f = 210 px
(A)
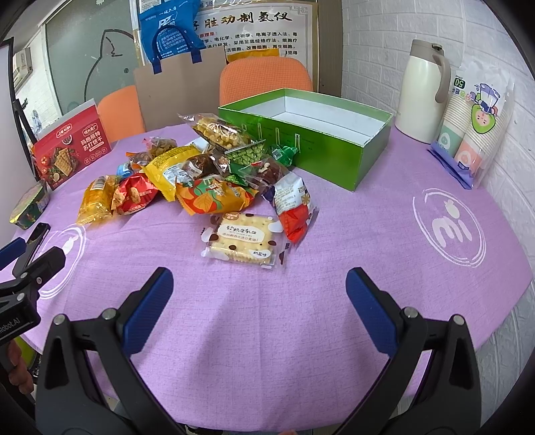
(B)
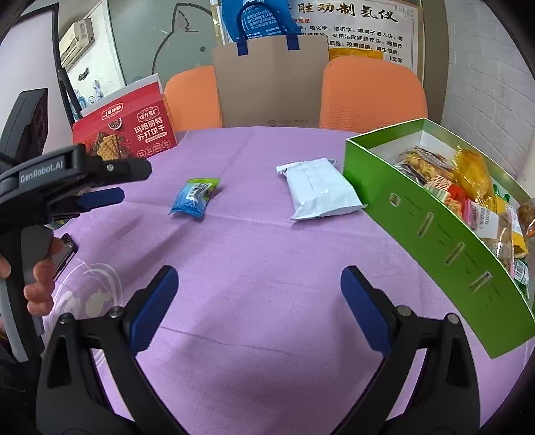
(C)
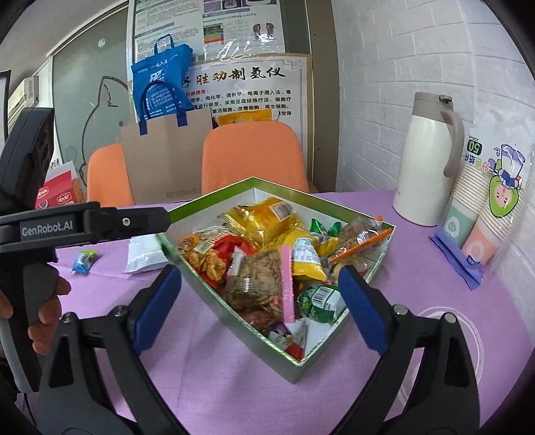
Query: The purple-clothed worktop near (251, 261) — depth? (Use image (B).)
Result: 179 millimetres
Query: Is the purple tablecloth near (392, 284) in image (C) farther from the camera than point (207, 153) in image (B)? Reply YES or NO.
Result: NO
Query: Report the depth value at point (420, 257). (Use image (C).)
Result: 248 millimetres
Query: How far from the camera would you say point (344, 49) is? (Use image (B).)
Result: 613 millimetres
